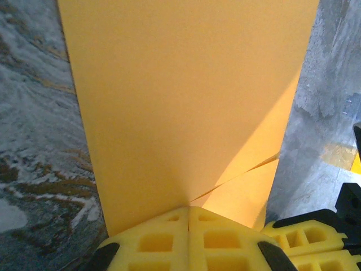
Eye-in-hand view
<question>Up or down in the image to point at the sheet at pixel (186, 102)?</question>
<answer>up</answer>
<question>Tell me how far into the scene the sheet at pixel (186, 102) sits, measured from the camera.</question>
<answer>74 millimeters</answer>
